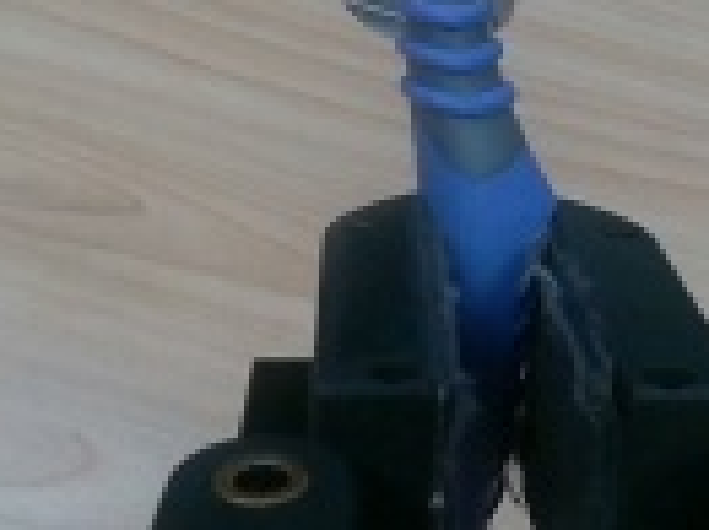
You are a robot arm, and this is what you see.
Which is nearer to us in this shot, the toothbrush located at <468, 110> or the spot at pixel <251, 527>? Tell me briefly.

The nearer one is the spot at pixel <251, 527>.

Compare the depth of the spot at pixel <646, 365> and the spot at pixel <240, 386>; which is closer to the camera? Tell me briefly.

The spot at pixel <646, 365> sits closer.

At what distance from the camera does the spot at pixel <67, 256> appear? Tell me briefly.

260mm, roughly.

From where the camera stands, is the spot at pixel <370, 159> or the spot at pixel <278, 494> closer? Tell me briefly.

That would be the spot at pixel <278, 494>.

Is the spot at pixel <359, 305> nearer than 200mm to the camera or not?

Yes.

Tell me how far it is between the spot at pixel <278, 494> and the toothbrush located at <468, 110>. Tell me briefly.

Estimated: 37mm.

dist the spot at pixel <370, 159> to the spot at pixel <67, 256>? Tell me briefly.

It comes to 76mm.

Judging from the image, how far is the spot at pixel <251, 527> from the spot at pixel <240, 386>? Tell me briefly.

About 176mm apart.

